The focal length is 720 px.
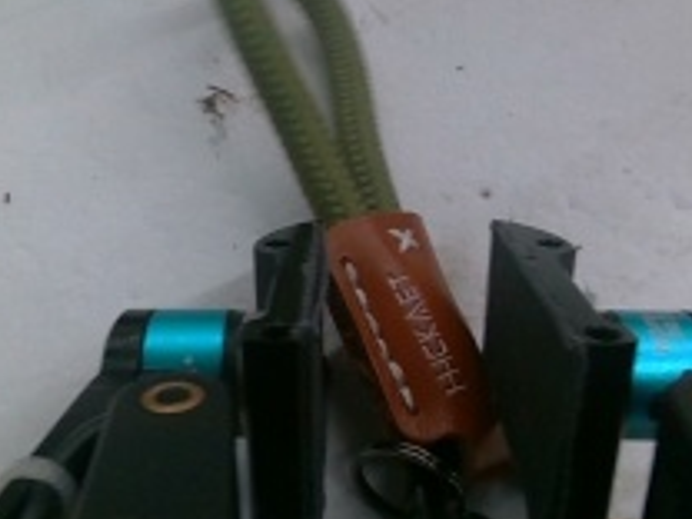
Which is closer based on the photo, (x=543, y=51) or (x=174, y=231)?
(x=174, y=231)

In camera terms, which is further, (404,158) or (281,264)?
(404,158)

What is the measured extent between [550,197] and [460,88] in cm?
2.9

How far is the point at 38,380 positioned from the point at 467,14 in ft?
0.359

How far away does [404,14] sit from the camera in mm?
150

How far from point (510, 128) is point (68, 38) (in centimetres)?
8.6

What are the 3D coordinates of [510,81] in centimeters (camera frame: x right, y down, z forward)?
(3.3, -3.5, 14.3)

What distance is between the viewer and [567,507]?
0.073 meters

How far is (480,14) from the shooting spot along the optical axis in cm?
15.2

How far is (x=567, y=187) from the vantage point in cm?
13.1

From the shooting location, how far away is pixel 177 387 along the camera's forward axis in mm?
70

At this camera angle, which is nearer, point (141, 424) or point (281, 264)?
point (141, 424)

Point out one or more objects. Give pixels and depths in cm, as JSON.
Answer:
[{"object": "brown leather tag", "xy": [404, 321], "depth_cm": 10.0}]

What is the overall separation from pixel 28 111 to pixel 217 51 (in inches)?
1.44

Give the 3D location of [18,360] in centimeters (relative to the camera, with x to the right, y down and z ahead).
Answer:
(-4.8, 1.5, 10.5)

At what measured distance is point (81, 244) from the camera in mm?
116

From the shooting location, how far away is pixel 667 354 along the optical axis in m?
0.077

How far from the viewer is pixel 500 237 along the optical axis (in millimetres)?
92
